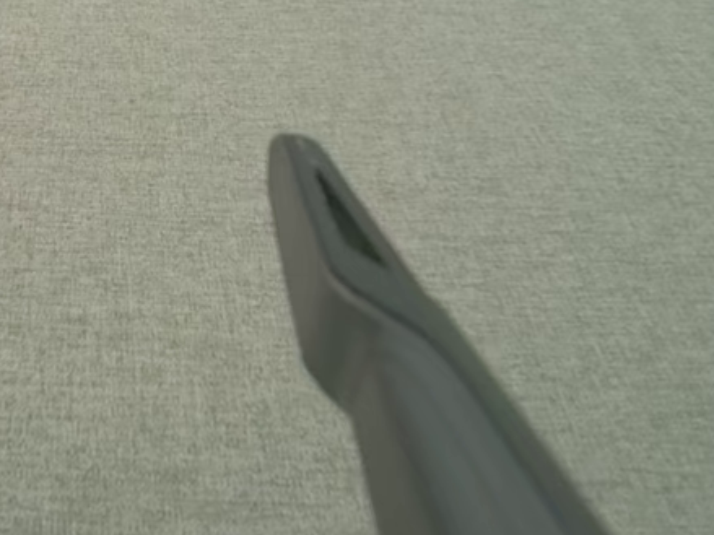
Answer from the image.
Input: distance from camera to pixel 140,150?
(A) 23.1 cm (B) 12.8 cm
Output: A
Input: distance from camera to pixel 399,0?
(A) 31.8 cm (B) 52.9 cm (C) 87.9 cm
Output: A
Input: Distance from camera to pixel 400,399: does it exceed 11 cm?
(A) No (B) Yes
Output: A
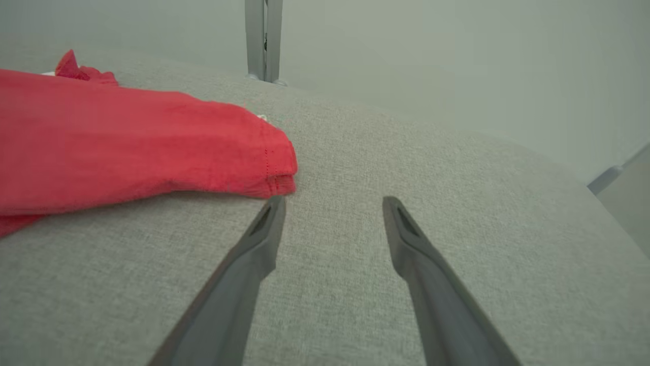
Input: distance from camera to pixel 530,231?
(A) 20.9 cm (B) 12.9 cm
Output: A
Input: distance from camera to pixel 385,58?
(A) 54.0 cm (B) 26.8 cm (C) 218.5 cm (D) 108.6 cm
Output: A
Input: Distance from camera to pixel 157,324: does it exceed 20 cm?
(A) No (B) Yes
Output: A
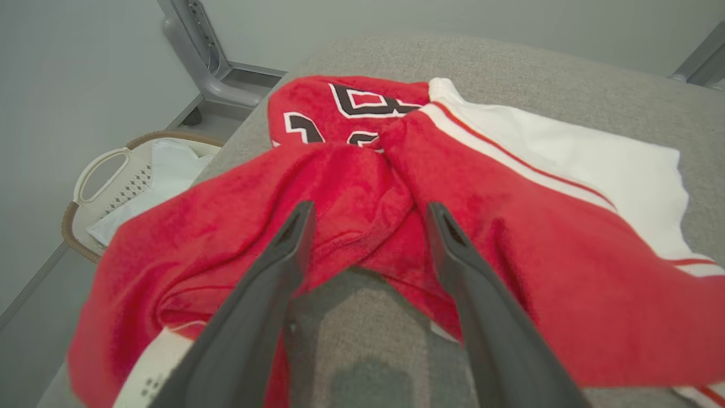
Input: distance from camera to pixel 392,285?
(A) 8.2 cm (B) 12.3 cm
Output: B
Input: distance from camera to pixel 651,105?
(A) 34.3 cm (B) 12.1 cm (C) 20.4 cm
Output: C
Input: Distance from camera to pixel 80,126: does it exceed 66 cm?
(A) No (B) Yes
Output: A
